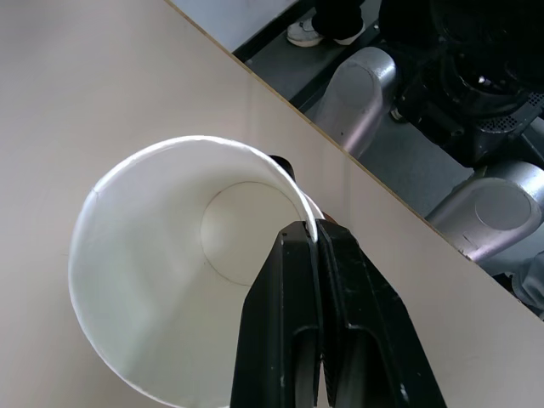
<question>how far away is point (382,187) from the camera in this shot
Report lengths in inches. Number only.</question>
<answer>11.4</answer>
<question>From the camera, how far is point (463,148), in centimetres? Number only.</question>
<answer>38.4</answer>
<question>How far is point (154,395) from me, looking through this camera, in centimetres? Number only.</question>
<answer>8.7</answer>
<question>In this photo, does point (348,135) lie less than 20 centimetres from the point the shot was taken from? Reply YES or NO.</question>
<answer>NO</answer>
